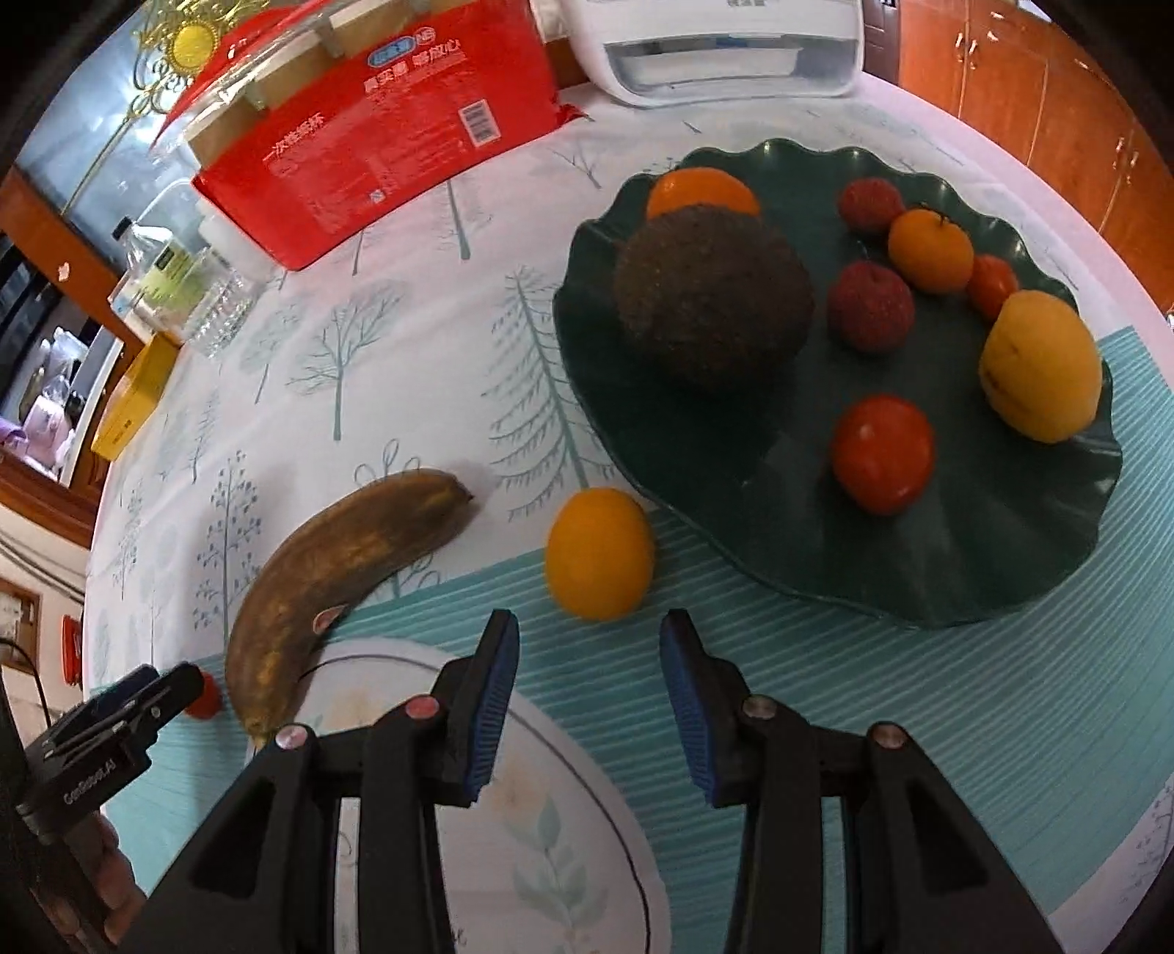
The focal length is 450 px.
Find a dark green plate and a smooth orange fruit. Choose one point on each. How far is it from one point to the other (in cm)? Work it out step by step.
Dark green plate: at (923, 568), depth ≈ 9.6 cm
Smooth orange fruit: at (601, 551), depth ≈ 11.2 cm
Gap across the image ≈ 8.8 cm
Depth gap = 11.2 - 9.6 = 1.6 cm
Total distance = √(gap across the image² + depth gap²) = √(8.8² + 1.6²) = 8.9 cm
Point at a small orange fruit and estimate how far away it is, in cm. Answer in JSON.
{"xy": [931, 249], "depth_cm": 11.4}
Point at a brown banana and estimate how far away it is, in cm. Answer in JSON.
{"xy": [376, 531], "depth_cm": 13.4}
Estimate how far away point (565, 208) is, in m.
0.22
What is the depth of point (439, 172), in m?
0.27
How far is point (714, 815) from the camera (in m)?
0.10
